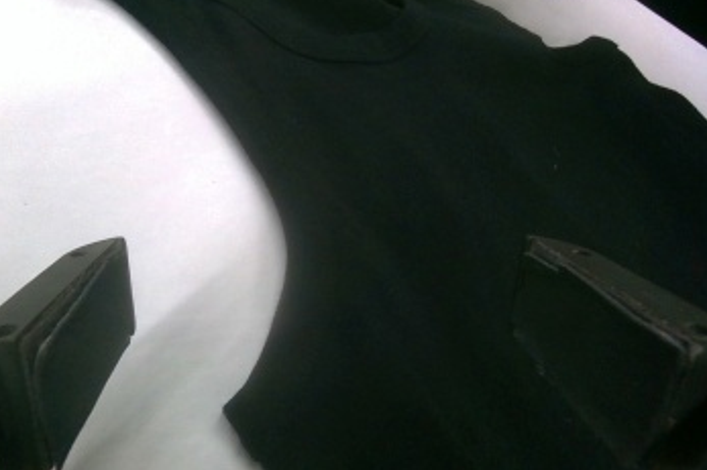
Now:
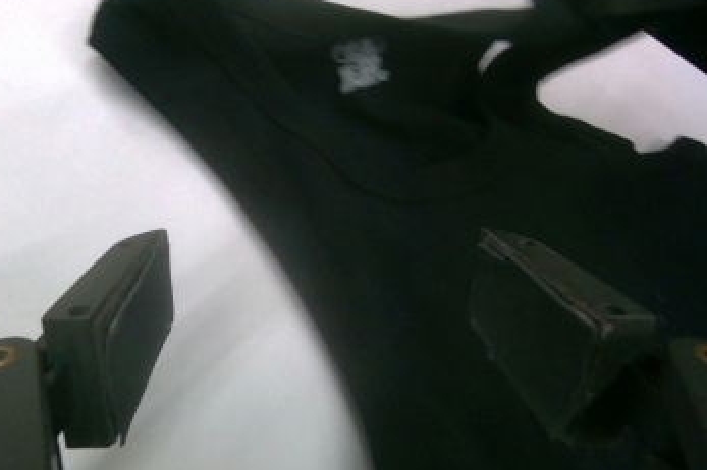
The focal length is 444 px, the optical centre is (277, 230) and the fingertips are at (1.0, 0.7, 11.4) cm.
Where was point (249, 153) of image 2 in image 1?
[187, 17]
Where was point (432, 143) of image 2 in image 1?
[355, 19]
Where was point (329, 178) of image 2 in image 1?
[257, 37]
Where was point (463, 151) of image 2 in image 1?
[383, 27]
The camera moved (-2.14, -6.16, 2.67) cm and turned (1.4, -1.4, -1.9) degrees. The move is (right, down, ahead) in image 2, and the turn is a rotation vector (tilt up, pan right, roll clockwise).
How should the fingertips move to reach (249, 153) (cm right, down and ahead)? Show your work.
Same point in image 1: (187, 17)
Lens distortion: small
With the camera's turn undone = (187, 17) rotated by (-1.4, 1.4, 1.9) degrees = (206, 28)
Parallax in y = 28 − 153 = -125 px
Pixels from centre = 28 − 230 = -202 px
Depth = (focal length × move down − pixels from centre × move ahead) / parallax = (444 × (-6.16) − (-202) × 2.67) / (-125) = (-2735.04 − (-539.34)) / (-125) = -2195.7 / (-125) = 17.6 cm
Right of the camera = (x − centre x) × depth / focal length = (249 − 277) × 17.6 / 444 = -1.1 cm
Down from the camera = (y − centre y) × depth / focal length = (153 − 230) × 17.6 / 444 = -3.1 cm
Offset = (right, down, depth) − fingertips = (-1.1, -3.1, 17.6) − (1.0, 0.7, 11.4) = (-2.1, -3.8, 6.2) cm
Is that point where the fingertips would close? no
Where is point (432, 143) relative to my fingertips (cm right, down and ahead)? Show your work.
Same point in image 1: (355, 19)
Lens distortion: small
With the camera's turn undone = (355, 19) rotated by (-1.4, 1.4, 1.9) degrees = (372, 34)
Parallax in y = 34 − 143 = -109 px
Pixels from centre = 34 − 230 = -196 px
Depth = (focal length × move down − pixels from centre × move ahead) / parallax = (444 × (-6.16) − (-196) × 2.67) / (-109) = (-2735.04 − (-523.32)) / (-109) = -2211.72 / (-109) = 20.3 cm
Right of the camera = (x − centre x) × depth / focal length = (432 − 277) × 20.3 / 444 = 7.1 cm
Down from the camera = (y − centre y) × depth / focal length = (143 − 230) × 20.3 / 444 = -4.0 cm
Offset = (right, down, depth) − fingertips = (7.1, -4.0, 20.3) − (1.0, 0.7, 11.4) = (6.1, -4.7, 8.9) cm
Is that point where the fingertips would close? no
